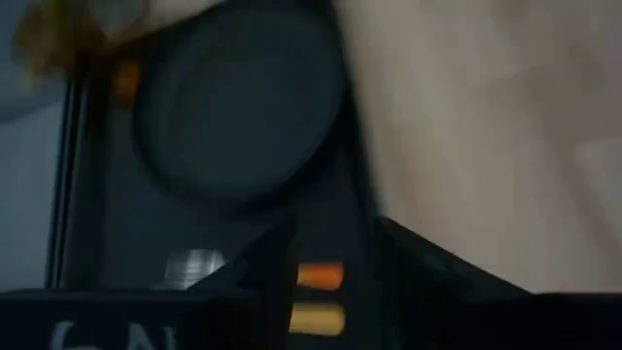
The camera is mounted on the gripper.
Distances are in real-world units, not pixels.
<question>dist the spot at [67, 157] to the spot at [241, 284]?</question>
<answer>44 centimetres</answer>
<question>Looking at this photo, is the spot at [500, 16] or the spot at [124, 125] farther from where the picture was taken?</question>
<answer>the spot at [124, 125]</answer>
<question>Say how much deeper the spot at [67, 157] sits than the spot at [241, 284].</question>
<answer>33 centimetres</answer>
